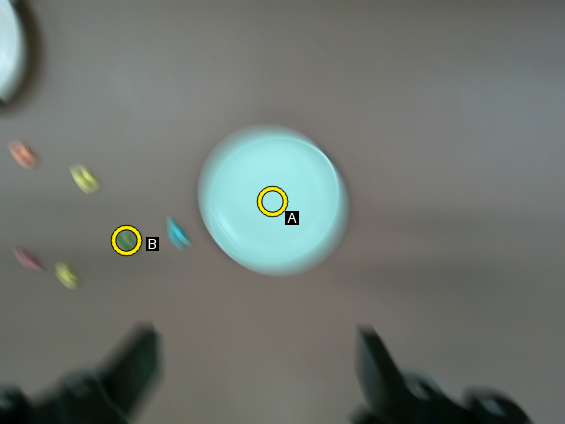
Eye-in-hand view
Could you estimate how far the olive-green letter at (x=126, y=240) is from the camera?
52.2 cm
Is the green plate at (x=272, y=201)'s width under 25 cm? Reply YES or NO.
YES
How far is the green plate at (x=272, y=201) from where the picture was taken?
49.9 cm
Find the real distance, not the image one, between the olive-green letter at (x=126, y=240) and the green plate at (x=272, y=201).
23.3 cm
